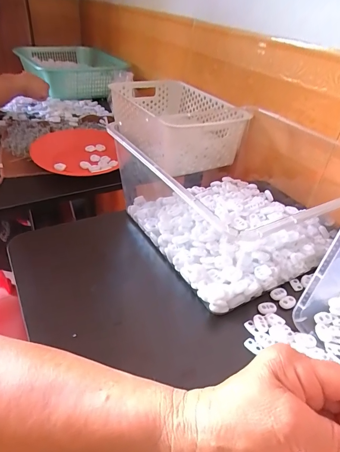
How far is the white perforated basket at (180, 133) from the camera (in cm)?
73.7
